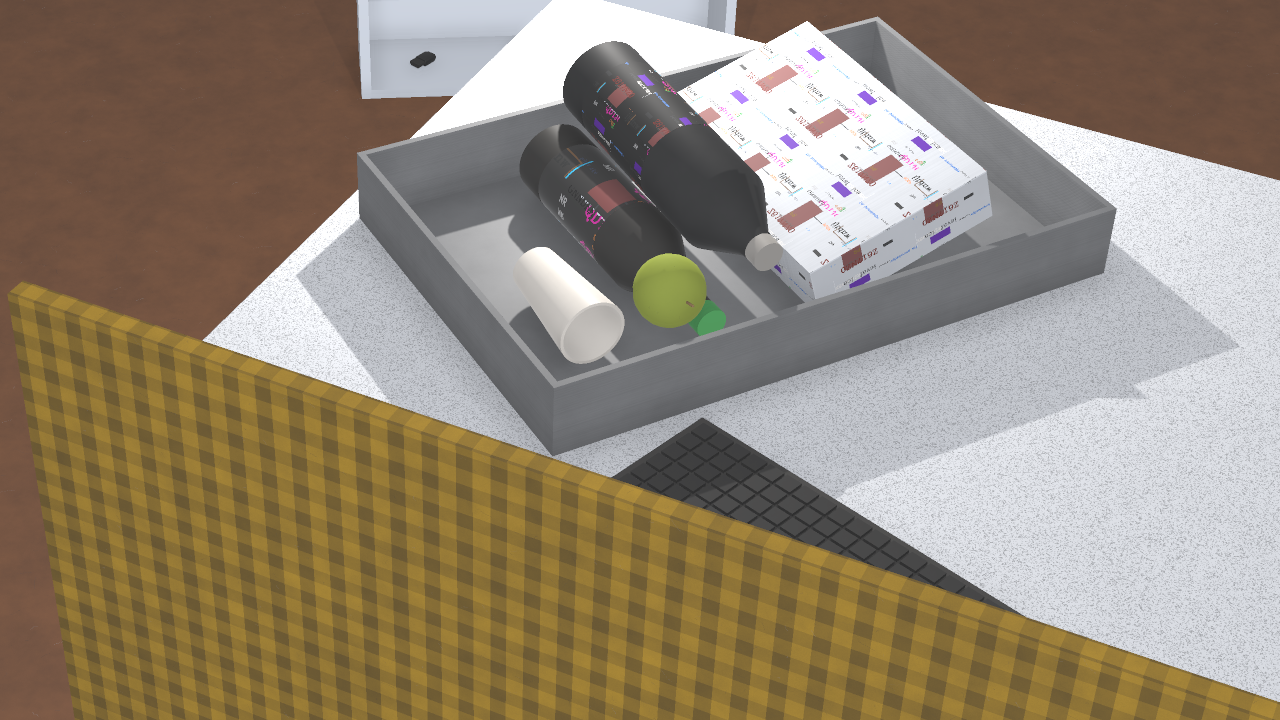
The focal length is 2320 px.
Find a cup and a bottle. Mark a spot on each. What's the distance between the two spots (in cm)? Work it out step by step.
Cup: pixel (568, 306), depth ≈ 205.1 cm
Bottle: pixel (671, 153), depth ≈ 212.2 cm
Gap across the image ≈ 16.9 cm
Depth gap = 212.2 - 205.1 = 7.1 cm
Total distance = √(gap across the image² + depth gap²) = √(16.9² + 7.1²) = 18.3 cm
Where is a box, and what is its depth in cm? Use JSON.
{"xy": [839, 163], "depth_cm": 220.4}
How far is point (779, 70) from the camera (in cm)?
231.7
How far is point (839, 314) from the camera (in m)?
2.069
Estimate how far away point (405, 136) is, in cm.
389.4
